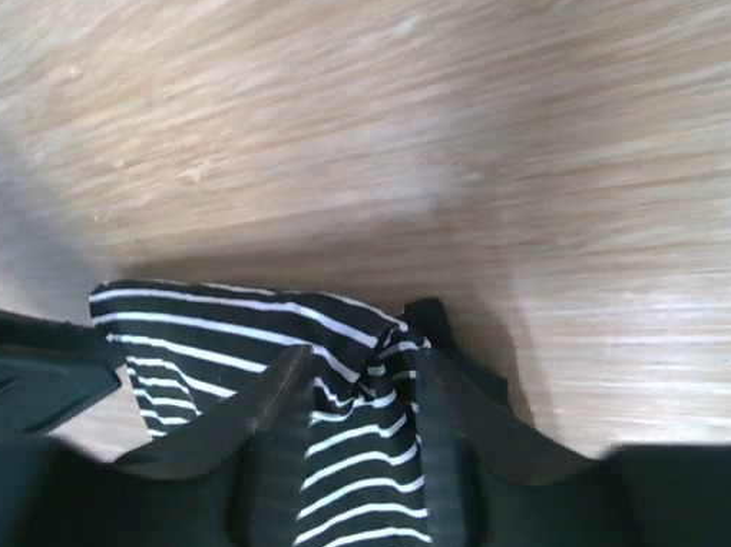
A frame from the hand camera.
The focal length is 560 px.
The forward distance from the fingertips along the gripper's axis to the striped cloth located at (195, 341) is 3 cm.
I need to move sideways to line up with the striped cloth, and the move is 6 cm to the left.
